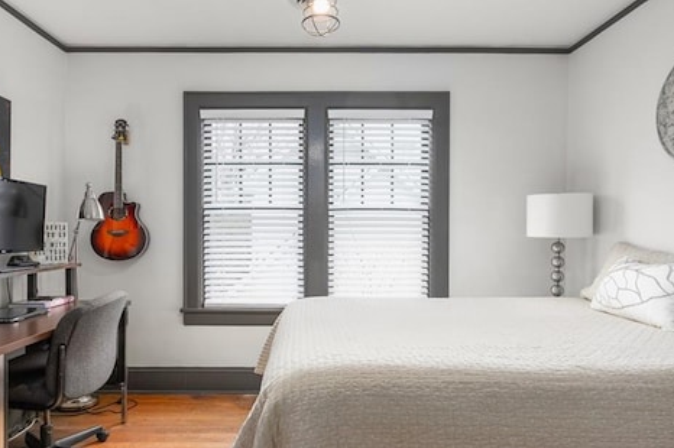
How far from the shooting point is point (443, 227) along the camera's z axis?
3439mm

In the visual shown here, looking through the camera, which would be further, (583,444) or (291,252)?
(291,252)

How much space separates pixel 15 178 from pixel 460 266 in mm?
3069

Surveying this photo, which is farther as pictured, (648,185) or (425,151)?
(425,151)

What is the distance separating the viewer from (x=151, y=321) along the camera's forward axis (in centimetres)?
332

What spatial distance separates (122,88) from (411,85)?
2.12 metres

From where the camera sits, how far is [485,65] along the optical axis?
3.50 metres

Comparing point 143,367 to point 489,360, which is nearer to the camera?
point 489,360

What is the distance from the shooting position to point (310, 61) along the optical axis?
3.42 meters

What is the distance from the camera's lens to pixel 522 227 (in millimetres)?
3481

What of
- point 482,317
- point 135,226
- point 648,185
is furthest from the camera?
point 135,226

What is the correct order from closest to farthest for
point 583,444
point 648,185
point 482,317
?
point 583,444, point 482,317, point 648,185

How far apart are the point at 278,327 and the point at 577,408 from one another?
4.36 ft

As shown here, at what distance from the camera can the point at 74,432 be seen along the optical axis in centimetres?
260

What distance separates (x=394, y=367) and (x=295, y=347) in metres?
0.36

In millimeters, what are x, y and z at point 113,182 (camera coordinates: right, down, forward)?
(-1639, -298, 3307)

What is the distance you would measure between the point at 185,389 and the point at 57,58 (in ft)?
8.40

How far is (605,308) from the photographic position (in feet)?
7.53

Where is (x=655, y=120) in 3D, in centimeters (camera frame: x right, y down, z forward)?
(176, -56, 267)

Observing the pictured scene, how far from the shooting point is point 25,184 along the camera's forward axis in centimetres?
255

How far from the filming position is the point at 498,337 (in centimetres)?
169

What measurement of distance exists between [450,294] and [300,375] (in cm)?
240

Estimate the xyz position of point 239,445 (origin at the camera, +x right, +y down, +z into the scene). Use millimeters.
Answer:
(-264, 601, 1199)
